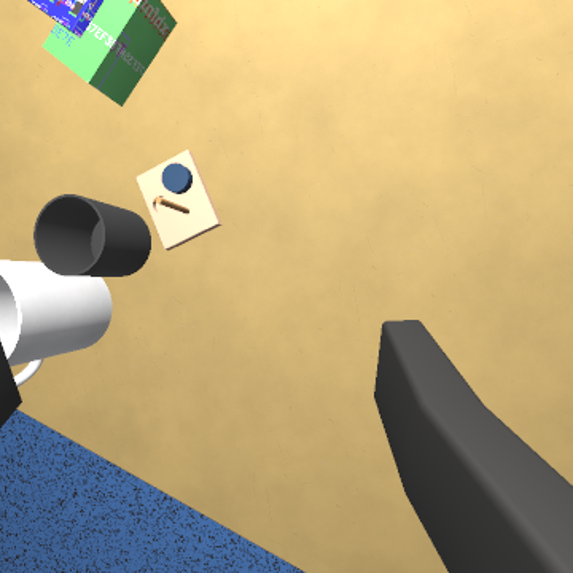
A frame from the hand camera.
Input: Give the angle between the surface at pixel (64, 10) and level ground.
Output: about 25 deg
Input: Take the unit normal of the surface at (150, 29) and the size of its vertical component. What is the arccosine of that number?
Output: about 90 deg
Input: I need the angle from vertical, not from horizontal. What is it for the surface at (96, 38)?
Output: about 90 deg
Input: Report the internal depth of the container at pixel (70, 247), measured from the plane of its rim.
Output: about 7.1 cm
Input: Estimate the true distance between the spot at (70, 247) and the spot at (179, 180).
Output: about 11.9 cm
